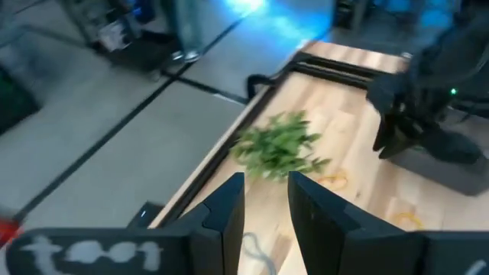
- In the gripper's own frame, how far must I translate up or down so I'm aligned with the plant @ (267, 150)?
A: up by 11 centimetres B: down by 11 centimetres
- B: down by 11 centimetres
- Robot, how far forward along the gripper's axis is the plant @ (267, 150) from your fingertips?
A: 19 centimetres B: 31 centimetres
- B: 31 centimetres
